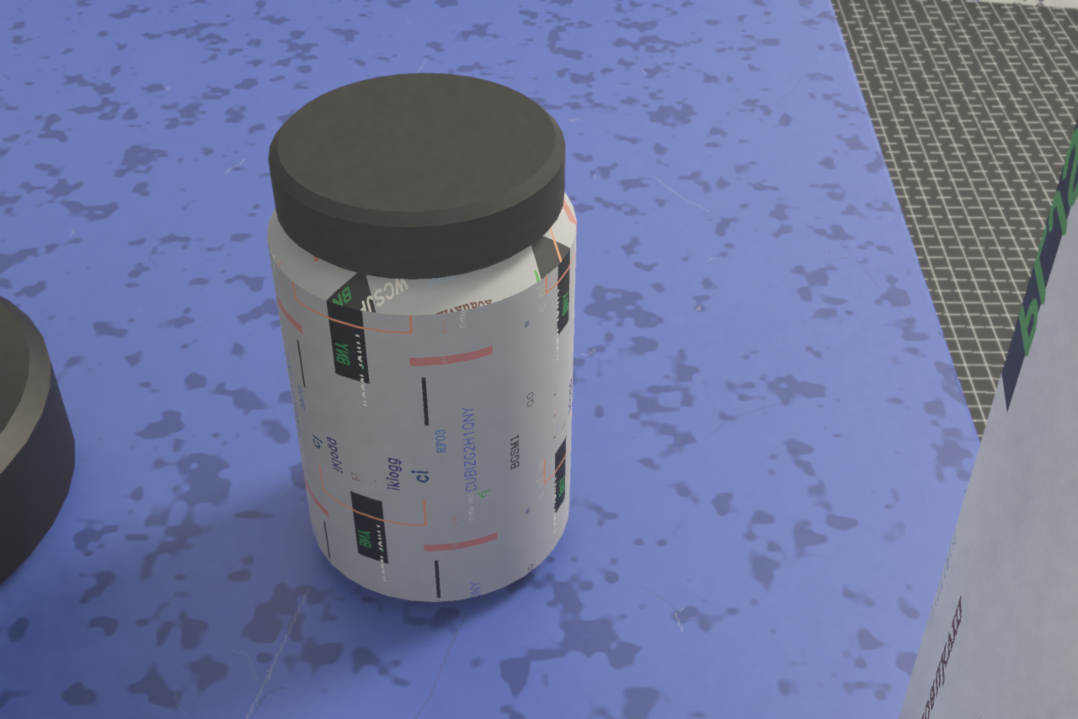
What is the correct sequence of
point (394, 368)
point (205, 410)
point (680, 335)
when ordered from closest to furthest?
point (394, 368) < point (205, 410) < point (680, 335)

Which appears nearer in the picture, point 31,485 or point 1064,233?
point 1064,233

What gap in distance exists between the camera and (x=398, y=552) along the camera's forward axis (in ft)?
0.934

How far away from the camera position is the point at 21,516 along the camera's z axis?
0.987ft

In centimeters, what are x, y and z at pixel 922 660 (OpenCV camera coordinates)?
(7.2, 5.7, 24.4)

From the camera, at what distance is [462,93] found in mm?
268

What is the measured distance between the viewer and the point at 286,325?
26.4cm

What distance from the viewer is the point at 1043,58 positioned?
199.6cm

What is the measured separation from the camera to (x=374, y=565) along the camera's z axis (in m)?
0.290

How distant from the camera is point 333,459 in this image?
275mm

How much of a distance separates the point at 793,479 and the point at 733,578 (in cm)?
3.9

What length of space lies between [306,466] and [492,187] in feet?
0.288

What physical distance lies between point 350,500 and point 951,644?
0.418 feet

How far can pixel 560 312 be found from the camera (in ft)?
0.867

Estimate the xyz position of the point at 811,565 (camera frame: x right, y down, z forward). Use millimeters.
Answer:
(65, 49, 311)

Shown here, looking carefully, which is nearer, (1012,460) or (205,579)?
(1012,460)

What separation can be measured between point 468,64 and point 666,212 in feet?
0.423
